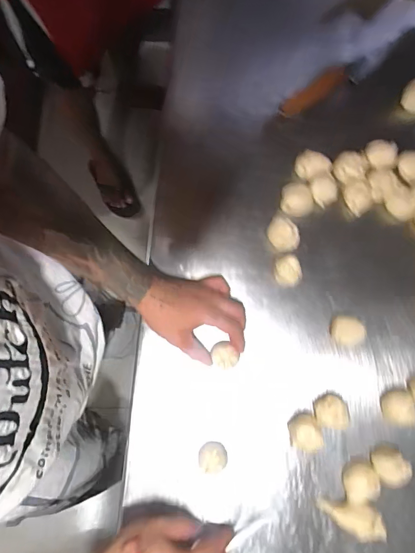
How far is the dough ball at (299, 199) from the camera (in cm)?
55.1
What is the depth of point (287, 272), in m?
0.508
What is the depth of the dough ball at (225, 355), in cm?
50.3
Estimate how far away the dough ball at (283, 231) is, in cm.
53.6
